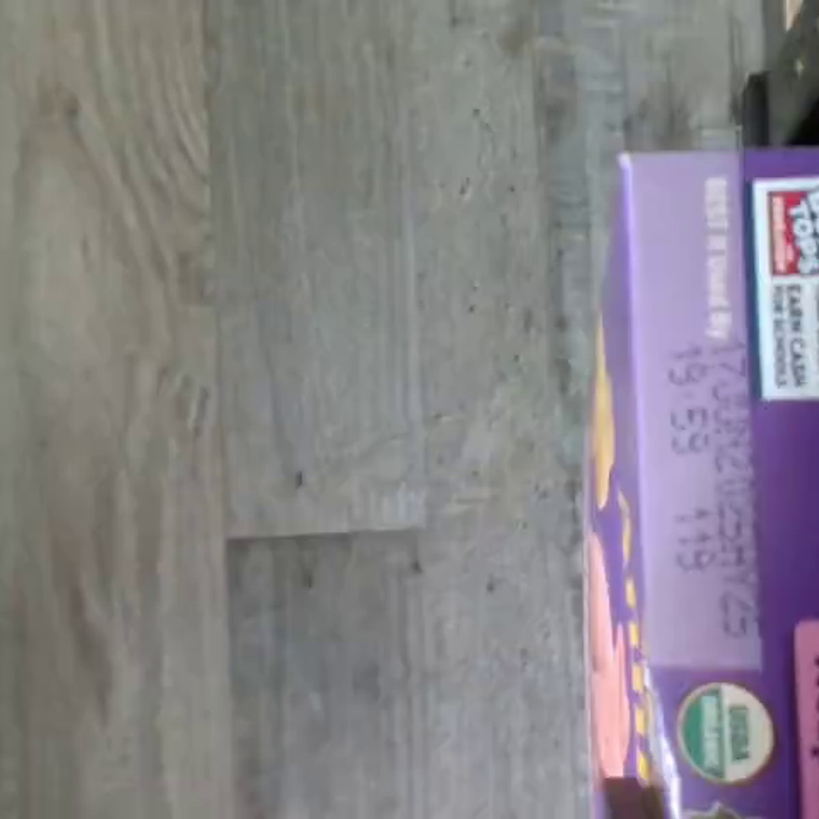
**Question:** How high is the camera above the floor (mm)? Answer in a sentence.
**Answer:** The camera is at 439 millimetres.

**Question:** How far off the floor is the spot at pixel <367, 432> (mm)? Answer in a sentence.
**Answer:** Its height is 0 millimetres.

